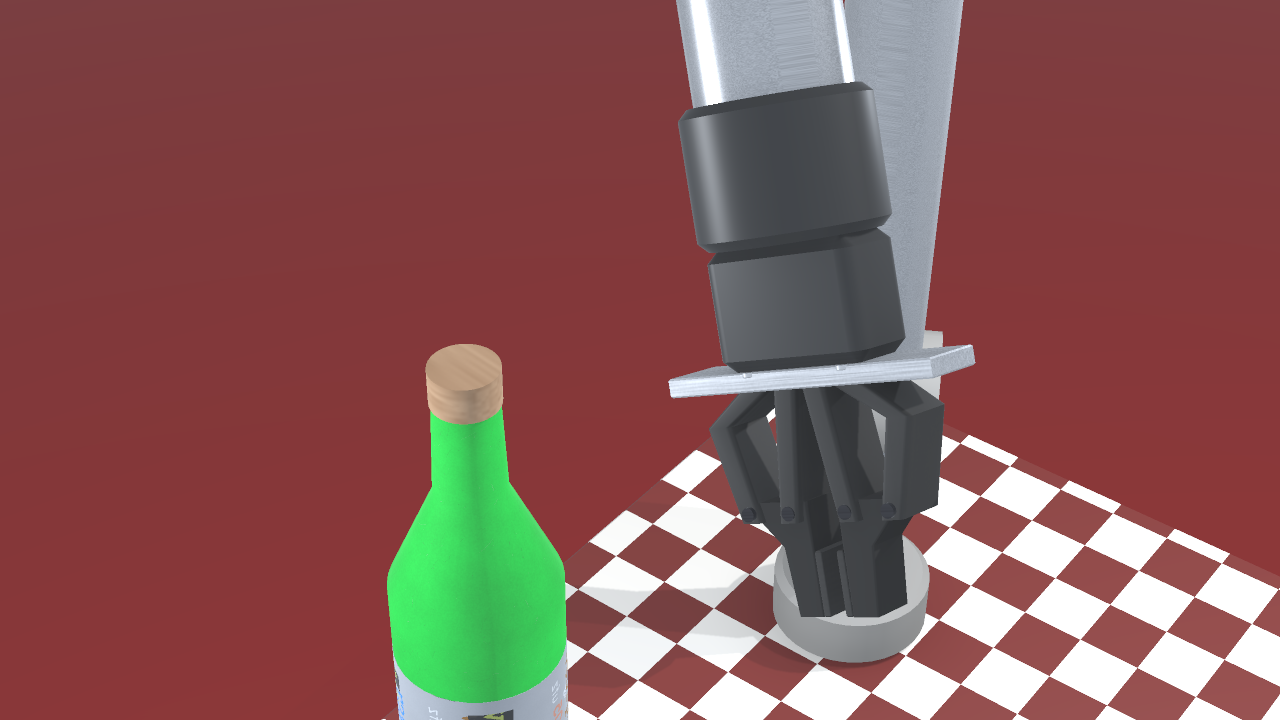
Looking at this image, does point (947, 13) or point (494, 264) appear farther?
point (494, 264)

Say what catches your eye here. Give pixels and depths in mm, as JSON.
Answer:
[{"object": "bottle", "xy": [475, 569], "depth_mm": 876}]

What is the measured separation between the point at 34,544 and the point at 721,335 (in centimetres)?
191.1

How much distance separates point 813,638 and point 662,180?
6.293 feet

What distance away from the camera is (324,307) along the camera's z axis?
108.71 inches

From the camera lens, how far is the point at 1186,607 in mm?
1166

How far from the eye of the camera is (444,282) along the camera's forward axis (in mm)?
2806

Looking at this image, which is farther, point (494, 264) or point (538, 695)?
point (494, 264)

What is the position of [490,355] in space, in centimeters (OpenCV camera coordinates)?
(-5.9, -0.2, 84.9)

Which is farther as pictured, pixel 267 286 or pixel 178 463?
pixel 267 286

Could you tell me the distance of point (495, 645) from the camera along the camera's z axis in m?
0.89

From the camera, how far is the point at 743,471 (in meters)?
0.65

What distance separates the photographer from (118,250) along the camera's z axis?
2.86 m

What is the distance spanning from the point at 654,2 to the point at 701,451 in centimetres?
222.9

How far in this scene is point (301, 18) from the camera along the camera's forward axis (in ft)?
11.03

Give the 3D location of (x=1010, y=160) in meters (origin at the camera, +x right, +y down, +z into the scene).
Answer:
(0.527, -0.284, 3.045)

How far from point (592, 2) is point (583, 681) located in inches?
94.60

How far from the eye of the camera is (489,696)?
905 mm
